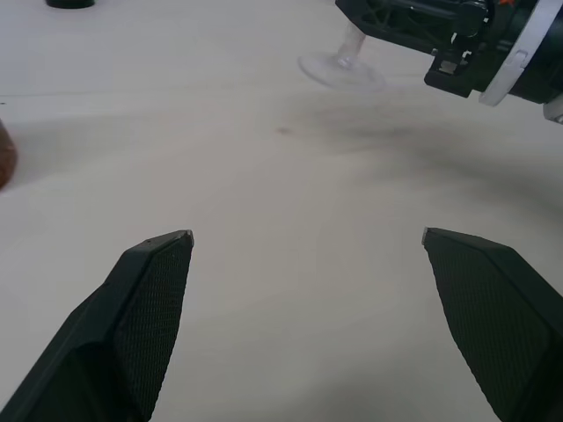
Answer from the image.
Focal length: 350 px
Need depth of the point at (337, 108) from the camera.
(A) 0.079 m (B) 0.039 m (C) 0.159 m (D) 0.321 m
D
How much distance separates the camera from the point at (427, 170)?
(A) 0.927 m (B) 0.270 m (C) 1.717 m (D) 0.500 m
B
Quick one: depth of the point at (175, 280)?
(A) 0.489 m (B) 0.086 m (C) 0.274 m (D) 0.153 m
B
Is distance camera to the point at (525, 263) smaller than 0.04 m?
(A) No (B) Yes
A
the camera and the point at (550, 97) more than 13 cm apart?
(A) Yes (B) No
A
